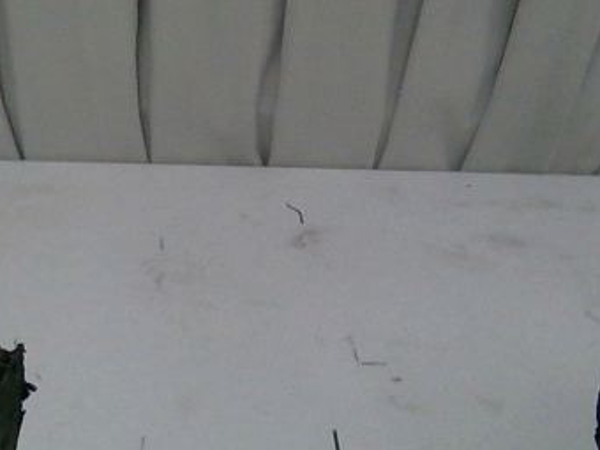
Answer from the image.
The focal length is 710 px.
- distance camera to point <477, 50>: 62.9 cm
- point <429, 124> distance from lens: 67.7 cm
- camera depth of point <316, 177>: 68.5 cm
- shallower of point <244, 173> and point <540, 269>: point <540, 269>
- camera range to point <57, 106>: 62.9 cm
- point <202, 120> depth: 64.9 cm
